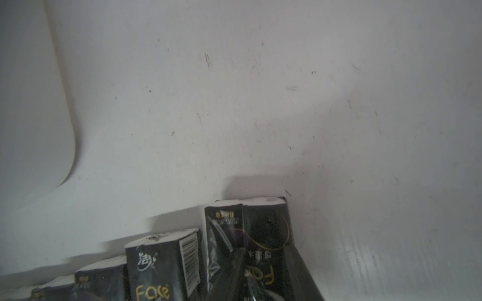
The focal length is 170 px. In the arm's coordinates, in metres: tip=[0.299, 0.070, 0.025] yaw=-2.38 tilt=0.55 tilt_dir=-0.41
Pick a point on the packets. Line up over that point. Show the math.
Packets: pixel (161, 263)
Where the gripper would land: (256, 253)
Offset right in the picture ≈ -0.051 m
Offset up in the picture ≈ -0.005 m
Picture right, in the arm's axes = (cos(yaw), sin(yaw)) = (cos(-2.38), sin(-2.38)) = (-0.724, -0.690)
Picture up, in the arm's axes = (-sin(yaw), cos(yaw)) = (0.690, -0.724)
Move = offset right × picture right + offset up × picture up = -0.051 × (-0.724, -0.690) + (-0.005) × (0.690, -0.724) = (0.033, 0.039) m
Goal = tip + move = (0.299, 0.070) + (0.033, 0.039) = (0.332, 0.109) m
Length of the move = √(0.033² + 0.039²) = 0.051 m
Lined up before moving (within 0.02 m)? 0.051 ≥ 0.02, so no
